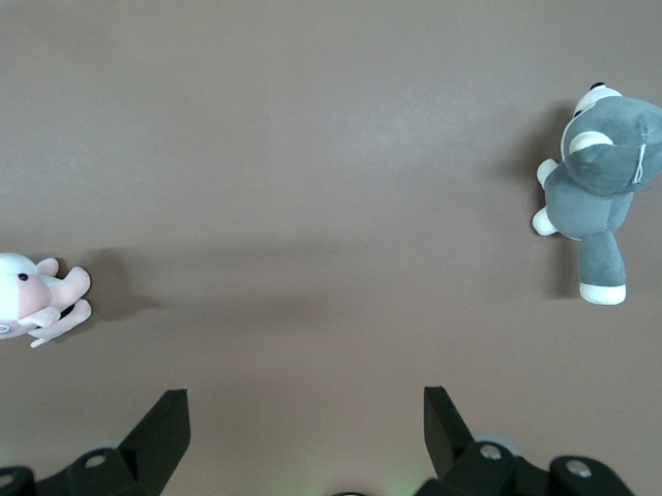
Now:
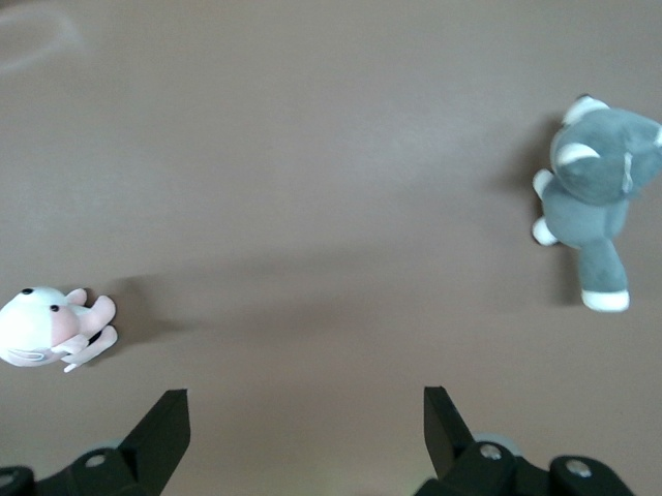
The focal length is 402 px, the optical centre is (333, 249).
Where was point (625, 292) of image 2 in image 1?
[623, 286]
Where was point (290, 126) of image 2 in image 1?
[289, 96]
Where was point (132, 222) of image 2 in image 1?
[113, 189]
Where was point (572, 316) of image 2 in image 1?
[568, 309]
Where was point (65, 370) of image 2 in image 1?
[32, 345]
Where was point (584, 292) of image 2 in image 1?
[583, 285]
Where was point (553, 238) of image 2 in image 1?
[553, 228]
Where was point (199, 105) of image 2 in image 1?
[192, 67]
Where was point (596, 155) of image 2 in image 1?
[610, 143]
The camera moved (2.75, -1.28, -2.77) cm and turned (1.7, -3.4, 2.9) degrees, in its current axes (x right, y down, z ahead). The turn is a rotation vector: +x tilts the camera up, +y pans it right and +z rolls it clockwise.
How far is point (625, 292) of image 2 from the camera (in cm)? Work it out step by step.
Match in image 1: (623, 286)
Lens distortion: small
With the camera's turn undone = (623, 286) rotated by (-1.7, 3.4, -2.9) degrees = (664, 284)
Shift in x = 664 - 625 = 39 px
Pixels from centre = 664 - 333 = 331 px
Depth = (focal length * move right - pixels from centre * move ahead) / shift = (402 * 2.75 - 331 * (-2.77)) / 39 = (1105.5 - (-916.87)) / 39 = 2022.37 / 39 = 51.9 cm
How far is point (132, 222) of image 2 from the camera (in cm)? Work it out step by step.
Match in image 1: (113, 189)
Lens distortion: small
With the camera's turn undone = (113, 189) rotated by (-1.7, 3.4, -2.9) degrees = (141, 213)
Shift in x = 141 - 132 = 9 px, too small to triangulate
Estimated depth ~ 67.7 cm
